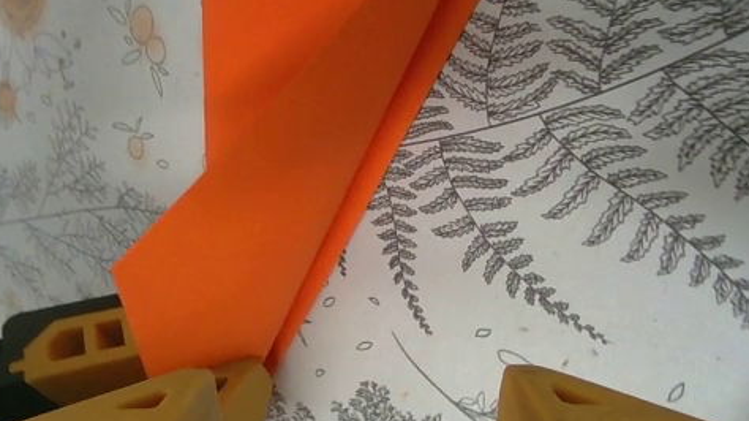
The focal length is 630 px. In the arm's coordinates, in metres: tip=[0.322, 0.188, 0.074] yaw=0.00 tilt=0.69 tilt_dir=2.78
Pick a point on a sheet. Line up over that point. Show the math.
Sheet: at (615, 203)
Where the gripper would land: (521, 275)
Gap right in the image ≈ 0.019 m
Gap up in the image ≈ 0.020 m
Image right, in the arm's axes = (cos(yaw), sin(yaw)) = (cos(0.00), sin(0.00)) = (1.000, 0.000)
Image up, in the arm's axes = (-sin(yaw), cos(yaw)) = (0.000, 1.000)
Move = gap right * image right + gap up * image up = 0.019 * (1.000, 0.000) + 0.020 * (0.000, 1.000) = (0.019, 0.020) m
New position = tip + move = (0.322, 0.188) + (0.019, 0.020) = (0.341, 0.208) m
Length of the move = sqrt(0.019^2 + 0.020^2) = 0.028 m
Lined up to begin with (within 0.02 m)? 0.028 >= 0.02, so no
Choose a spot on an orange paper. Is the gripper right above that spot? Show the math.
Orange paper: at (310, 171)
Where the gripper would land: (521, 275)
Gap right in the image ≈ -0.040 m
Gap up in the image ≈ 0.023 m
Image right, in the arm's axes = (cos(yaw), sin(yaw)) = (cos(0.00), sin(0.00)) = (1.000, 0.000)
Image up, in the arm's axes = (-sin(yaw), cos(yaw)) = (0.000, 1.000)
Move = gap right * image right + gap up * image up = -0.040 * (1.000, 0.000) + 0.023 * (0.000, 1.000) = (-0.040, 0.023) m
New position = tip + move = (0.322, 0.188) + (-0.040, 0.023) = (0.282, 0.211) m
Length of the move = sqrt((-0.040)^2 + 0.023^2) = 0.046 m
Lined up (within 0.02 m)? 0.046 >= 0.02, so no
